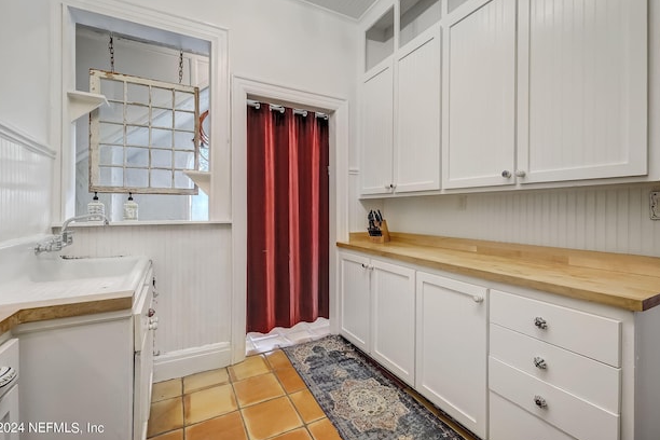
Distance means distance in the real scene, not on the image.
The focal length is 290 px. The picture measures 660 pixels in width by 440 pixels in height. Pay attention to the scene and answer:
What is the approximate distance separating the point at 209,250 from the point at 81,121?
4.87 ft

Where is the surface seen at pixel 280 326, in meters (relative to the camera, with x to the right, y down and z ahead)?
(-0.44, 0.95, 2.62)

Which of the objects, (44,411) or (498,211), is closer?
(44,411)

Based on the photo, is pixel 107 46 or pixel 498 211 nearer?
pixel 498 211

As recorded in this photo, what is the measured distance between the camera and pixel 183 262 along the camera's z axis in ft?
6.46

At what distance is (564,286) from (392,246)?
1.19 m

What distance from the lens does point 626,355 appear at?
0.88 m

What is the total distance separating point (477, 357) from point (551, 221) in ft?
2.77

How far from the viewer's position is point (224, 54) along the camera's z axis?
2.04 m

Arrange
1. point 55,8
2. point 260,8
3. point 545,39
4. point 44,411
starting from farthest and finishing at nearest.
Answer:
point 260,8, point 55,8, point 545,39, point 44,411

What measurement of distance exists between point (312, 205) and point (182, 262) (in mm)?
1202

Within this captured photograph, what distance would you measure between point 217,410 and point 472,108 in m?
2.20

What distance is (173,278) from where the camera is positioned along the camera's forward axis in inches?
76.6

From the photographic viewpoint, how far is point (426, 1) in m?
2.14

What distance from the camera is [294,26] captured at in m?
2.30

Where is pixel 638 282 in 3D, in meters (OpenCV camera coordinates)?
(1.10, 0.22, 1.05)

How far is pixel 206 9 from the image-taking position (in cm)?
200

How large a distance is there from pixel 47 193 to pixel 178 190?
0.67 meters

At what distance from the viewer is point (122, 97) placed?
2.04 m

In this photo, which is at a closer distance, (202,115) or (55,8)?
(55,8)

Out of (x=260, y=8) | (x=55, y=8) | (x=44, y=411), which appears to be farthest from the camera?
(x=260, y=8)

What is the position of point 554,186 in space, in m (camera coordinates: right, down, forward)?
(1.03, -0.15, 1.34)

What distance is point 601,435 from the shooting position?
93 cm
